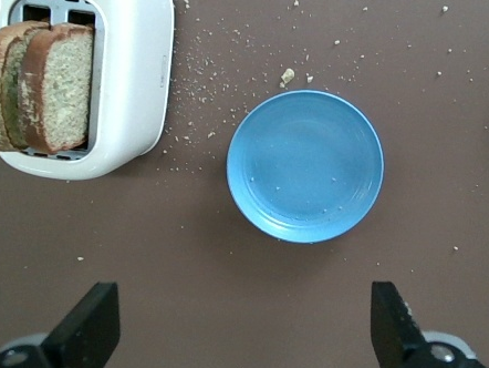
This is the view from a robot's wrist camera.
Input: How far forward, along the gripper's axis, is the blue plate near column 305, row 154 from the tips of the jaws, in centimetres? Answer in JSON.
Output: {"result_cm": 39.4}
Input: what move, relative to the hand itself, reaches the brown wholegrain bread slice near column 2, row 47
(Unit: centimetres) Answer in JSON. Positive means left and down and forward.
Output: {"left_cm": 19.9, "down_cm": -11.0, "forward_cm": 17.3}
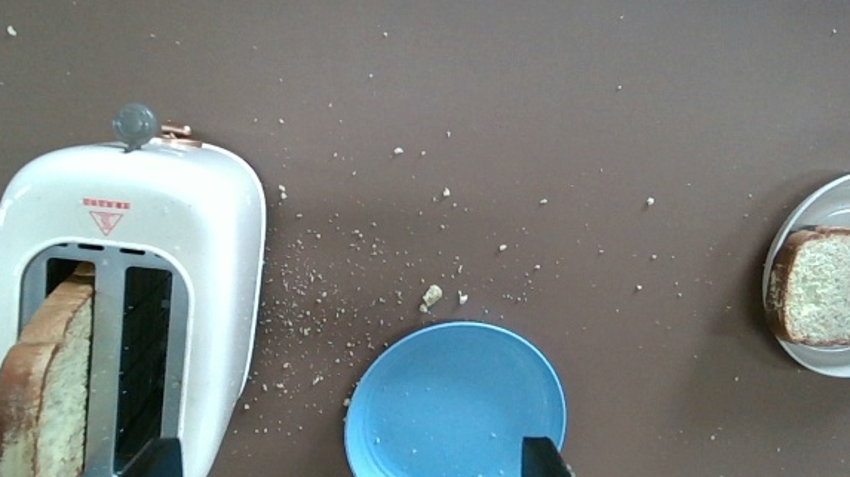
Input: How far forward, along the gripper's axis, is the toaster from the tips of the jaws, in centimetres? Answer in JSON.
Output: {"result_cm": 14.9}
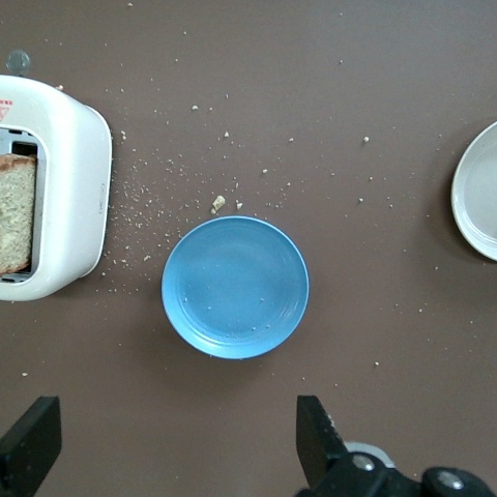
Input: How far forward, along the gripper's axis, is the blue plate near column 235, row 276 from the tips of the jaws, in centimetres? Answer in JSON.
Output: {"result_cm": 39.3}
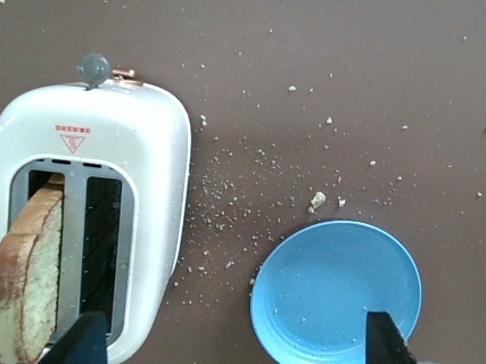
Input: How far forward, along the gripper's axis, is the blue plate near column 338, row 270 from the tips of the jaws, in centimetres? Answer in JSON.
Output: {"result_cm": 34.1}
